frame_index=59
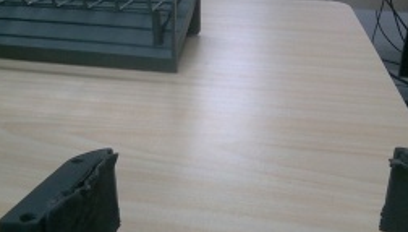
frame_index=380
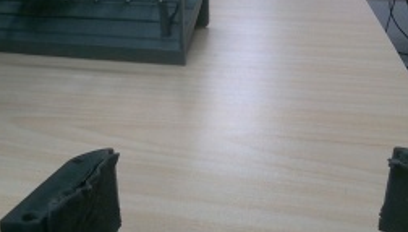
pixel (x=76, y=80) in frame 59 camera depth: 28.8 centimetres
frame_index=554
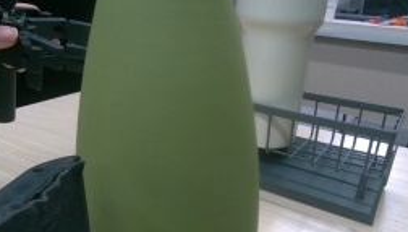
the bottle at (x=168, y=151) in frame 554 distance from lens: 9.4 centimetres
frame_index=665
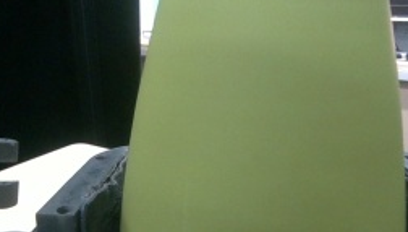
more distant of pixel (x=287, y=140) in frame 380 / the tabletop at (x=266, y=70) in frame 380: The tabletop at (x=266, y=70) in frame 380
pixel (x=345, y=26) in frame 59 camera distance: 40.1 centimetres
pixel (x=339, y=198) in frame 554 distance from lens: 36.8 centimetres
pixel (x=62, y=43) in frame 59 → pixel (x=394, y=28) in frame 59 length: 158.3 centimetres
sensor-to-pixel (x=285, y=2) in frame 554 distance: 34.9 centimetres
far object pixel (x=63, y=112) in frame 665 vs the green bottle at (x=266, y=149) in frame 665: Pixel (x=63, y=112) in frame 665
